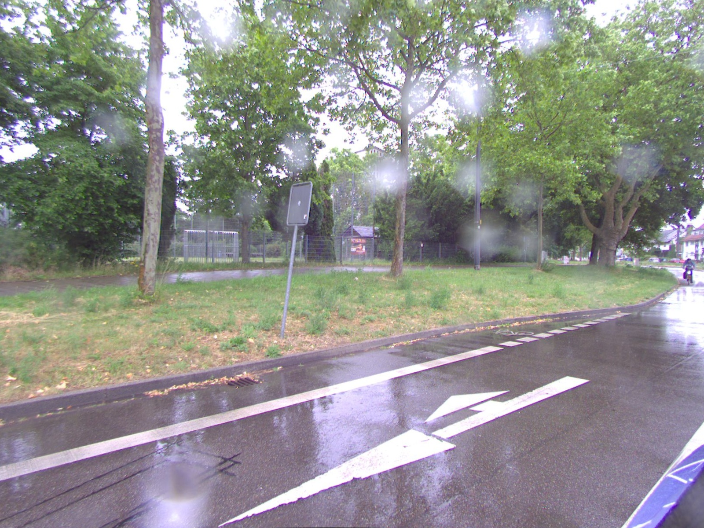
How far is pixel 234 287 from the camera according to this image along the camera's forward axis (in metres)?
10.7

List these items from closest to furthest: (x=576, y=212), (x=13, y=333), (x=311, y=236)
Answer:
(x=13, y=333) < (x=311, y=236) < (x=576, y=212)

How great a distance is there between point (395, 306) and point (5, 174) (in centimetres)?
1253

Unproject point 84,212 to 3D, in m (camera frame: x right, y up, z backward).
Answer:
(-8.41, 1.54, -13.32)

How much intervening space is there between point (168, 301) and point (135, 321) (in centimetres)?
143

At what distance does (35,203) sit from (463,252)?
99.7 feet

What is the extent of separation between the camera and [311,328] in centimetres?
756

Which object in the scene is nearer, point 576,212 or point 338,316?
point 338,316

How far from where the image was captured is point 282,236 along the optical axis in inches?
903

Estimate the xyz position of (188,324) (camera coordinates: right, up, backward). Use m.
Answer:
(-2.67, -0.94, -7.03)

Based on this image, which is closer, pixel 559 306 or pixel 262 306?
pixel 262 306

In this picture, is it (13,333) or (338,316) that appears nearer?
(13,333)

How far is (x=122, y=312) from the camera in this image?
23.3 feet

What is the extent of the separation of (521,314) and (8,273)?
13775mm

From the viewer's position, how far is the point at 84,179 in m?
13.2

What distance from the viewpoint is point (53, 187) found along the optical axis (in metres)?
13.8

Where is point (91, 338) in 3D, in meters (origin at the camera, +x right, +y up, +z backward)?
(-3.62, -0.99, -5.92)

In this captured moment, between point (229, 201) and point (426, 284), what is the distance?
31.7 ft

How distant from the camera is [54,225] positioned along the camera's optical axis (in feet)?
42.6

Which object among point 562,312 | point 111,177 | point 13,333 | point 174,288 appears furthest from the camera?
point 111,177

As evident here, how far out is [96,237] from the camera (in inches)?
559

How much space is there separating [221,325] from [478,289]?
904cm

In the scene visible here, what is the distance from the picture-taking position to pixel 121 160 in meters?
14.7
